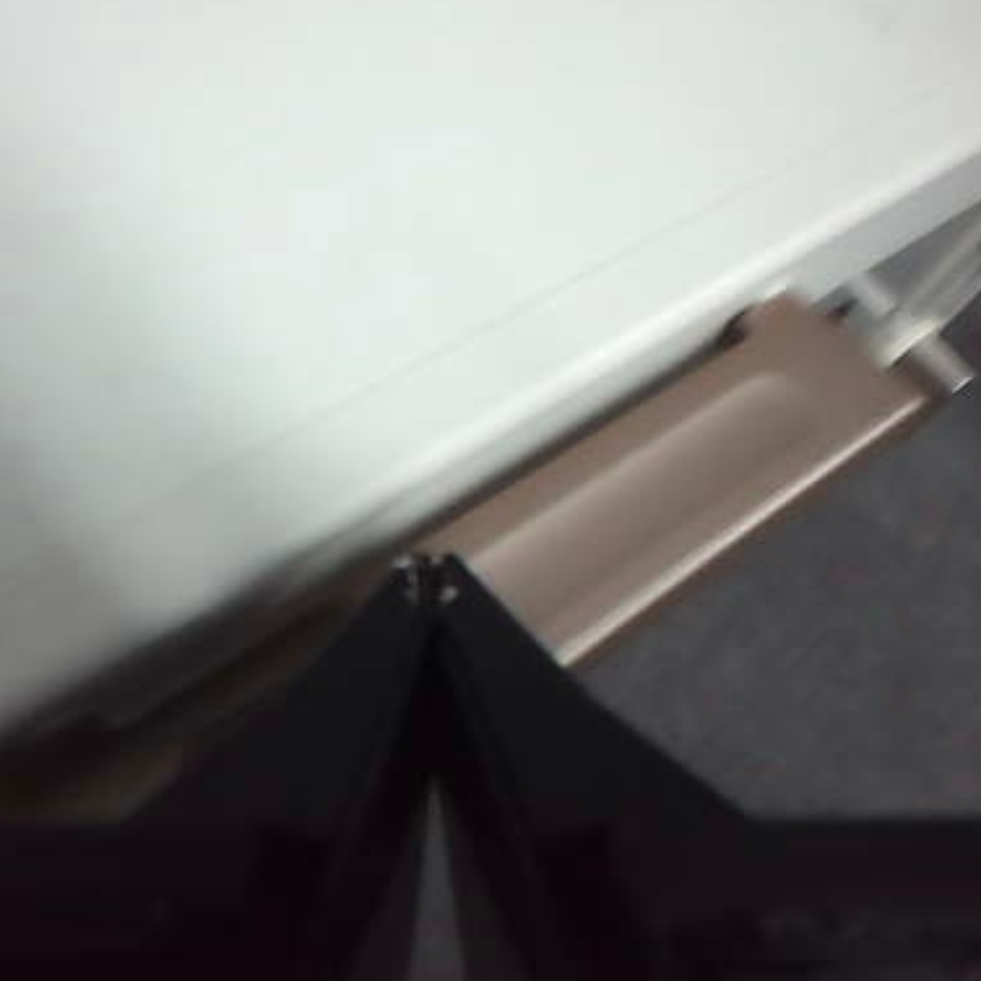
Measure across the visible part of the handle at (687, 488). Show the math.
Actual size ≈ 2.3 cm
Edges: (631, 411), (729, 546)
Size in the image = √((729 - 631)² + (546 - 411)²) = 167 px
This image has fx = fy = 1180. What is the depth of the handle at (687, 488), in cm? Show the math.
Depth = focal length · actual size / size in the image = 1180 · 2.3 / 167 = 16.3 cm
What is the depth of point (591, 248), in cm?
17.0
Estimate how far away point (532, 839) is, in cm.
7.5
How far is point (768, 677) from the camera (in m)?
0.36
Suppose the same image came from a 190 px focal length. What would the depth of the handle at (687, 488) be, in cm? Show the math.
Depth = focal length · actual size / size in the image = 190 · 2.3 / 167 = 2.6 cm
